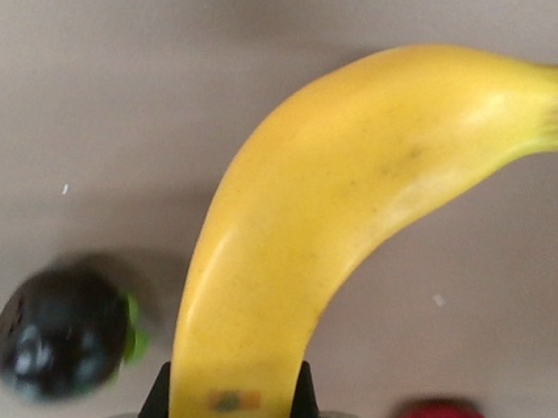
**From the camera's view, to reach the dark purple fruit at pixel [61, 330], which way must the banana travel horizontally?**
left

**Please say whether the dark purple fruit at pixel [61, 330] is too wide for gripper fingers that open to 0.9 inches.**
Yes

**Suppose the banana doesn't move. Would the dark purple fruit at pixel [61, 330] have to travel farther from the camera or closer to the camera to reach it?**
closer

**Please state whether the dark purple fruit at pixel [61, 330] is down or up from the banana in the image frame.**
down

